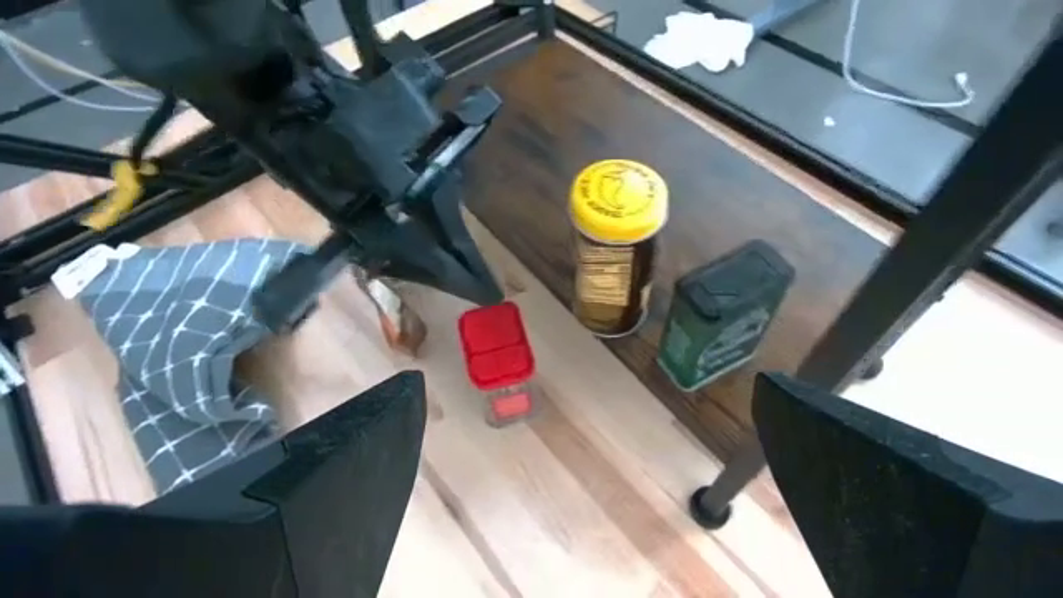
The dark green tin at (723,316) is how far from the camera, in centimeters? 26.0
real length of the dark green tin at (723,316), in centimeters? 9.7
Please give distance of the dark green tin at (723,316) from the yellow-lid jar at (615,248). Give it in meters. 0.064
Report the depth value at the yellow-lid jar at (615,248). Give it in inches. 11.1
